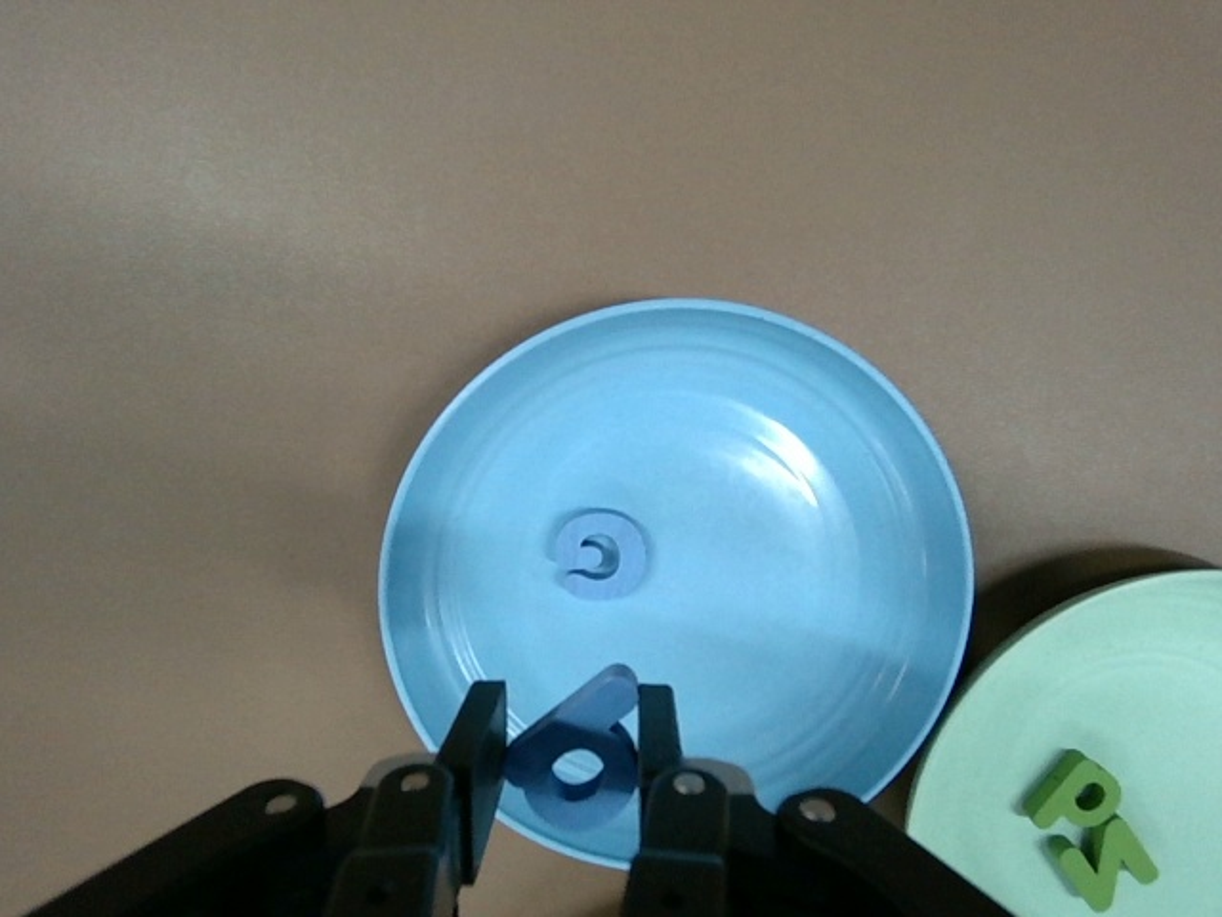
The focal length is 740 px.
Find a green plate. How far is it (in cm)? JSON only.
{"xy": [1114, 679], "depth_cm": 27.3}
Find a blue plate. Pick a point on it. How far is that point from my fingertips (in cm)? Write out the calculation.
Where the fingertips would meet: pixel (570, 746), depth ≈ 16.4 cm
Blue plate: pixel (684, 491), depth ≈ 26.0 cm
Ahead = object depth - fingertip depth = 26.0 - 16.4 = 9.6 cm
Right of the fingertips ≈ 3.4 cm
Down from the fingertips ≈ -5.3 cm
Distance = √(ahead² + right² + down²) = √(9.6² + 3.4² + (-5.3)²) = 11.5 cm
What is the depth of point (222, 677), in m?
0.272
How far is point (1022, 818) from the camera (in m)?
0.282
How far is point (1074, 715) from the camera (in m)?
0.275
